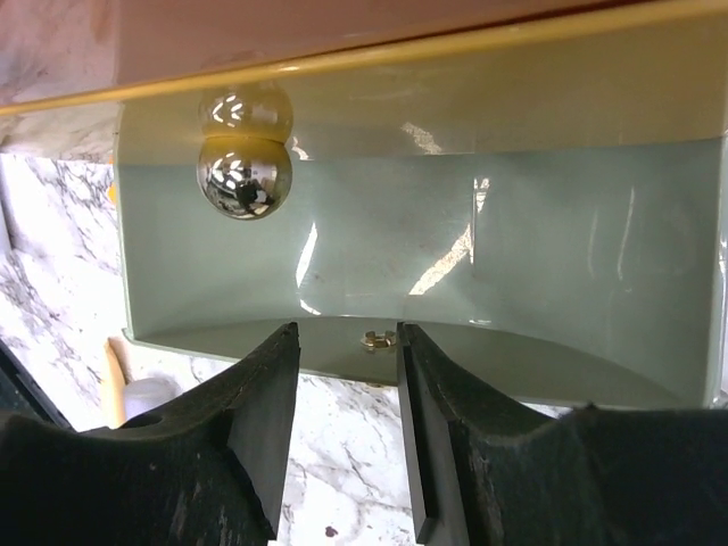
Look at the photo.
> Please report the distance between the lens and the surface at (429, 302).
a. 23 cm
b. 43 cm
a
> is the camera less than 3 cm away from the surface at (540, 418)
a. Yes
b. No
b
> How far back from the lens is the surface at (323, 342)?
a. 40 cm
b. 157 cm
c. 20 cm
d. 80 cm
c
